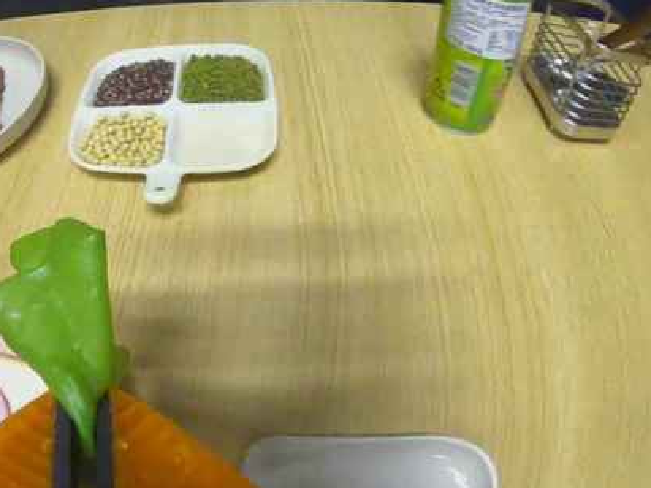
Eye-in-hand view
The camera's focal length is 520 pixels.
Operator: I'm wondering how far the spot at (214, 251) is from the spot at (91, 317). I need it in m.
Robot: 0.183 meters
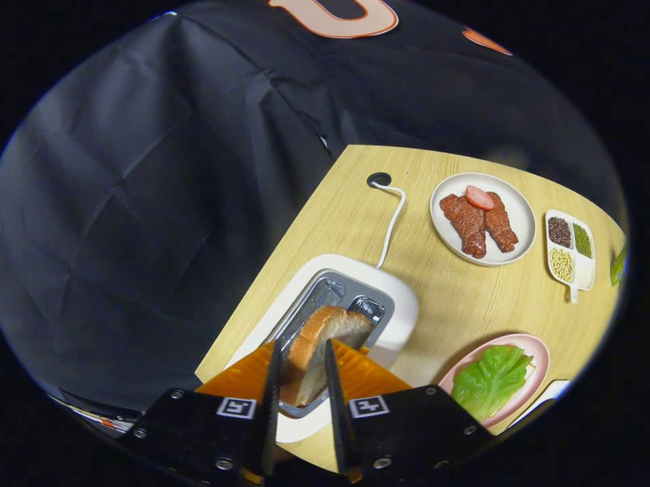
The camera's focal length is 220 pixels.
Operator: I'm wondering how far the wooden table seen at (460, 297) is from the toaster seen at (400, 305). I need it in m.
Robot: 0.194 meters
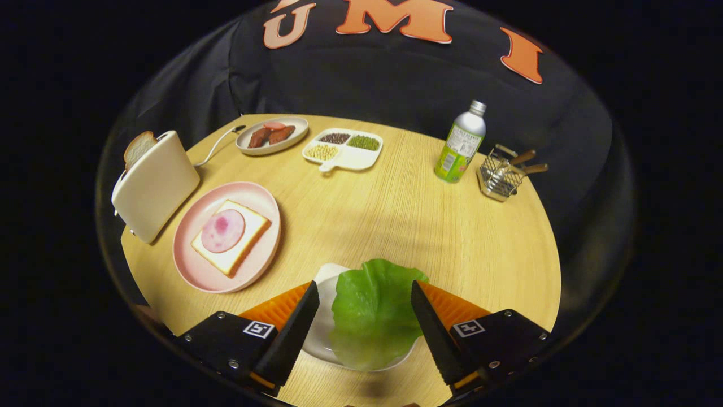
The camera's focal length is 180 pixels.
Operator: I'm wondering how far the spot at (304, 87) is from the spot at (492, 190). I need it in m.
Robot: 0.791 meters
